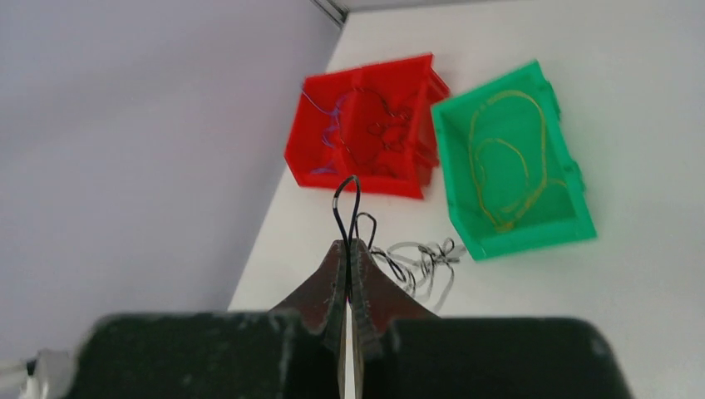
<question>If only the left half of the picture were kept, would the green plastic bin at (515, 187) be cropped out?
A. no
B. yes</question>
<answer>B</answer>
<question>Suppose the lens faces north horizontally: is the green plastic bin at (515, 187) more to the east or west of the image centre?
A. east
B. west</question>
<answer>A</answer>
